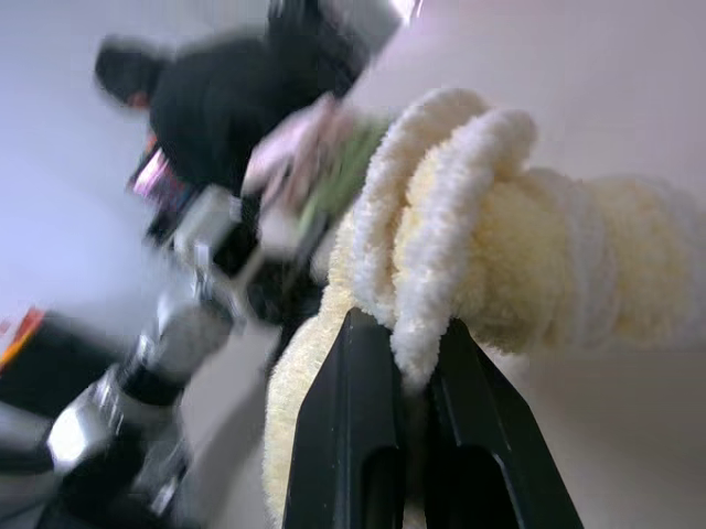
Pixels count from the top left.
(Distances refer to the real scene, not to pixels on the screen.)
point (500, 271) → point (396, 166) length:
25 mm
point (368, 334) → point (417, 500) length:
26 mm
point (543, 308) → point (220, 201) length:
227 mm
measured depth of point (220, 201):
268 mm
point (543, 308) depth estimate:
77 mm
depth reading for point (396, 166):
74 mm
point (368, 334) distance from viewpoint:
67 mm
distance from camera to point (397, 153):
75 mm
